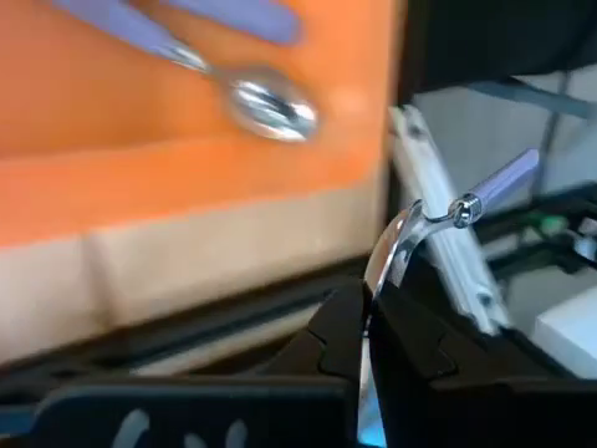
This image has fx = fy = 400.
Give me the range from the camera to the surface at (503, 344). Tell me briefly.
214 millimetres or so.

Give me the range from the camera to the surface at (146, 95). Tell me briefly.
192 millimetres or so.

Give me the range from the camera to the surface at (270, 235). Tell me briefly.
257 millimetres or so.

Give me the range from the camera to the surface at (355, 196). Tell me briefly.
270 millimetres or so.

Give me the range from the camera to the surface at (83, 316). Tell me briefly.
229 millimetres or so.

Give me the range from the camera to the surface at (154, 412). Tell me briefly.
35 millimetres or so.

